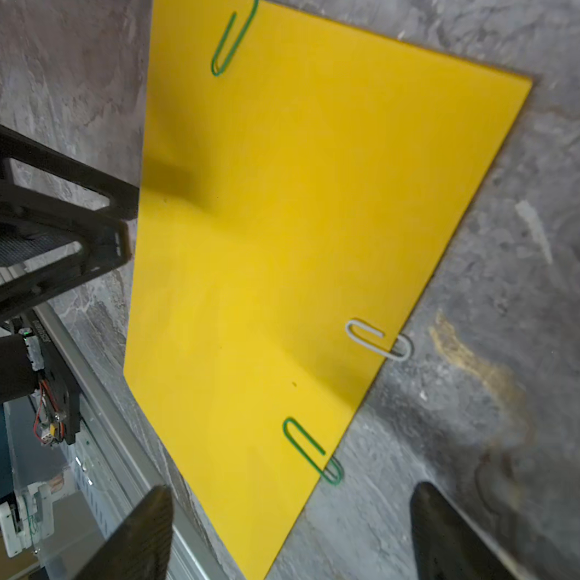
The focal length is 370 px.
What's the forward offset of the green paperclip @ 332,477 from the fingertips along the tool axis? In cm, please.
about 2.8 centimeters

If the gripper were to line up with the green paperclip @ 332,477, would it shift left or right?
right

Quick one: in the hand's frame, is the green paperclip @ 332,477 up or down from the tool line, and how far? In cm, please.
down 2.5 centimeters

